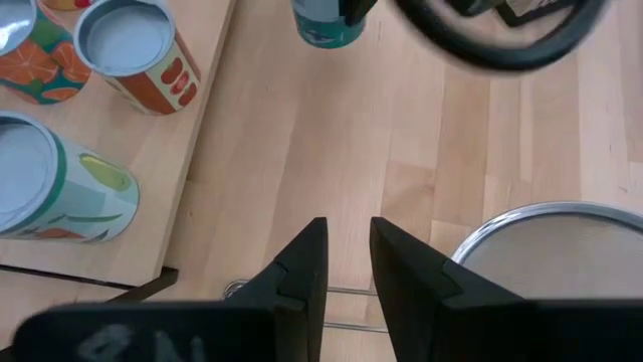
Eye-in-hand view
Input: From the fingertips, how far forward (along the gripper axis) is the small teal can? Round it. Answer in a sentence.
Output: The forward offset of the small teal can from the gripper's fingertips along the gripper's pointing direction is 0.19 m.
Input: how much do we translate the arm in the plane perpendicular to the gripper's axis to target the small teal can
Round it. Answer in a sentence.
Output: To center the small teal can on the tool axis, the gripper moves 0.01 m to the left and 0.08 m up.
